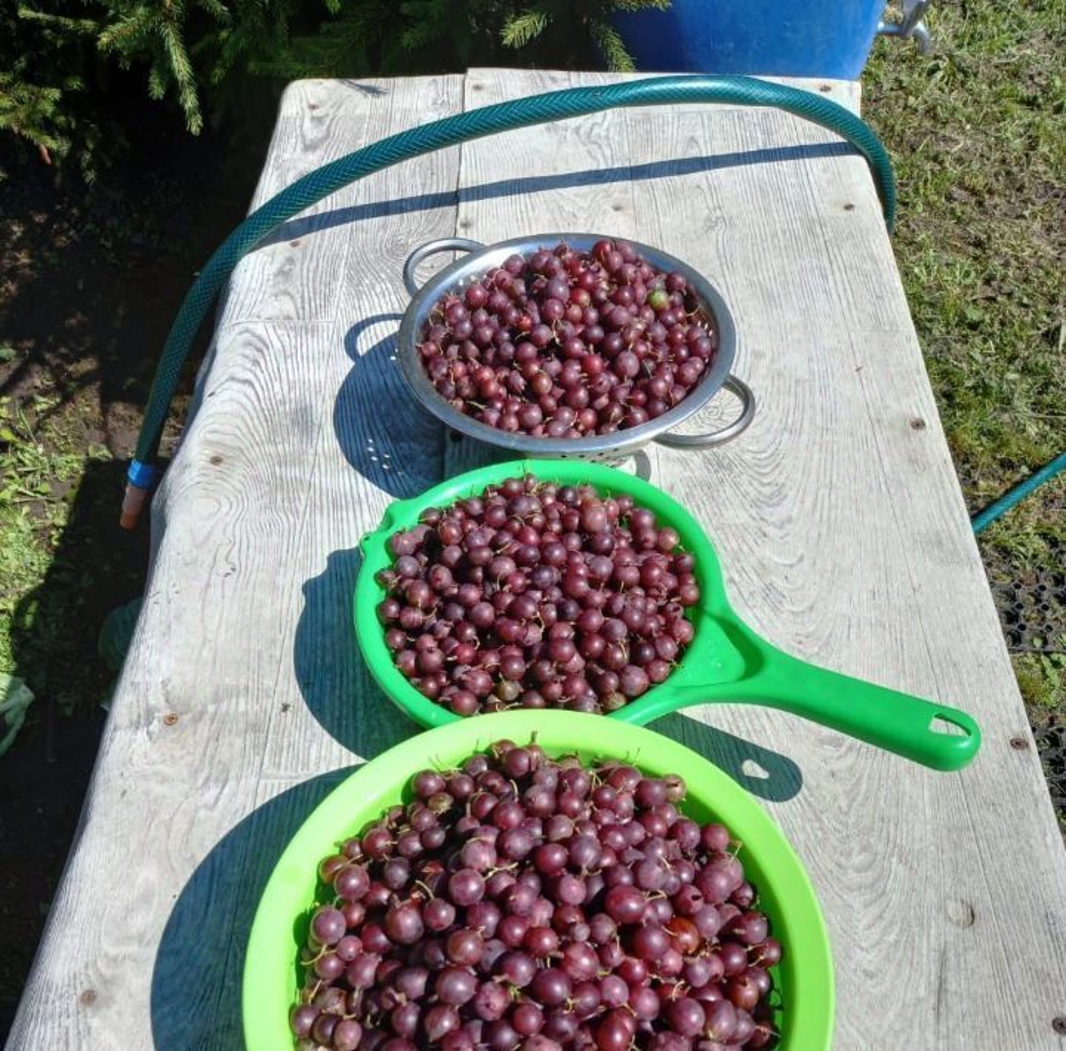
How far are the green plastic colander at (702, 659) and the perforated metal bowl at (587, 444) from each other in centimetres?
About 16.1 cm
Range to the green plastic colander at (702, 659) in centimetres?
About 89.4 cm
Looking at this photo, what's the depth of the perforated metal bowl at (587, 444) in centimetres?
About 96.5 cm
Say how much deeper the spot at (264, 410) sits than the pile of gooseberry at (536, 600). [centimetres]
About 19.5 cm
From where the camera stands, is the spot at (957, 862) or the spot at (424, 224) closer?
The spot at (957, 862)
